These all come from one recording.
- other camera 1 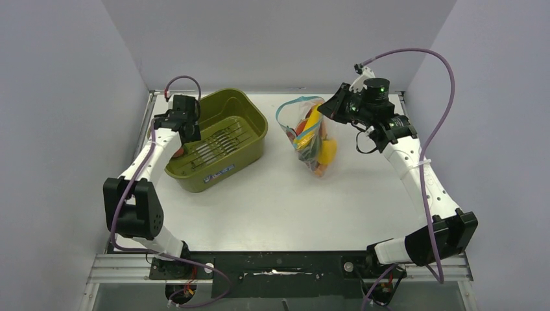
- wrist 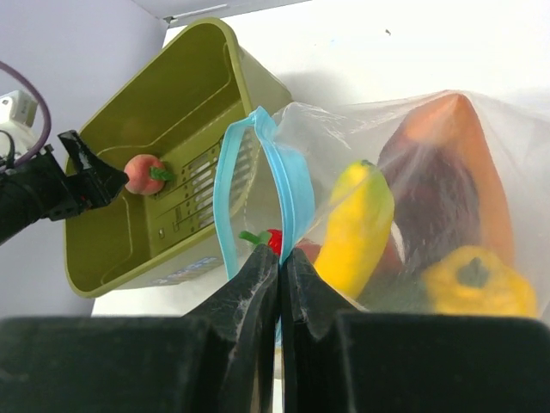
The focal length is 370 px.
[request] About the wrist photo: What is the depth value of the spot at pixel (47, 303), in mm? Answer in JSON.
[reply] {"result_mm": 696}
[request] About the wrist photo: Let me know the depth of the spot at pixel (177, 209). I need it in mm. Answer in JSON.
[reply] {"result_mm": 642}
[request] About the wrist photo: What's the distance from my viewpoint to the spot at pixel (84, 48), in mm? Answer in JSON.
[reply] {"result_mm": 695}
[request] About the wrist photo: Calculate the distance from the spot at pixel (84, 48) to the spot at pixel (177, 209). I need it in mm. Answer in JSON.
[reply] {"result_mm": 358}
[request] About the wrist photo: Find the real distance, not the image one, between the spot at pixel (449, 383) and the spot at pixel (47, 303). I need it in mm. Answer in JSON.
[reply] {"result_mm": 813}
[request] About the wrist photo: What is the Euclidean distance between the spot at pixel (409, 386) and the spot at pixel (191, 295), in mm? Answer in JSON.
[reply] {"result_mm": 612}
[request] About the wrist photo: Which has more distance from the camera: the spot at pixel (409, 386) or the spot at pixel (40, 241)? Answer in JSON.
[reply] {"result": "spot at pixel (40, 241)"}
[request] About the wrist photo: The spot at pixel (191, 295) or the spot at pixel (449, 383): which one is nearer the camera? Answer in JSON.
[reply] {"result": "spot at pixel (449, 383)"}
